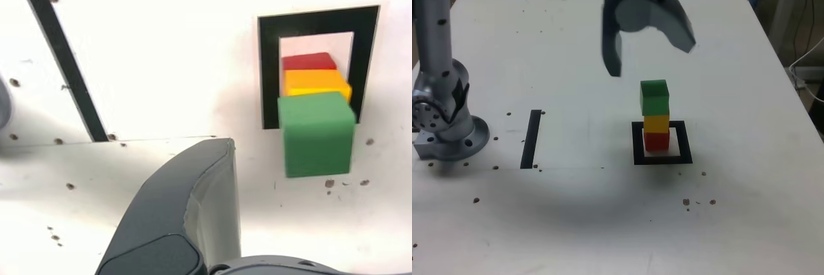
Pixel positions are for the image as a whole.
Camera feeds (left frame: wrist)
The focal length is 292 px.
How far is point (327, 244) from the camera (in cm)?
40.0
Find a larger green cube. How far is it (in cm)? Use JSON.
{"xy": [316, 132], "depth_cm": 16.7}
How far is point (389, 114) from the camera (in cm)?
28.3
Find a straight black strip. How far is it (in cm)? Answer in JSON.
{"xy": [65, 61], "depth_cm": 27.0}
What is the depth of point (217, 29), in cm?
24.7
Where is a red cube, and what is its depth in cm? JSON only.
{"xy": [309, 61], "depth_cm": 23.9}
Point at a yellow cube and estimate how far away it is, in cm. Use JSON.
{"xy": [315, 82], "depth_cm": 20.3}
